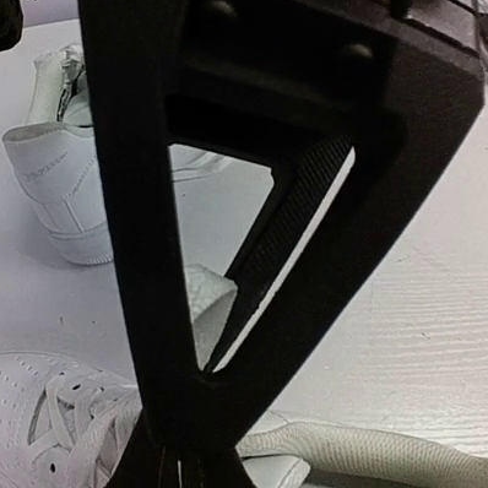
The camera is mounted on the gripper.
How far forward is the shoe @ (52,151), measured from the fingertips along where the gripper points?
approximately 15.0 centimetres
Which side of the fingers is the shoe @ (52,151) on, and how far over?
left by 7.5 centimetres
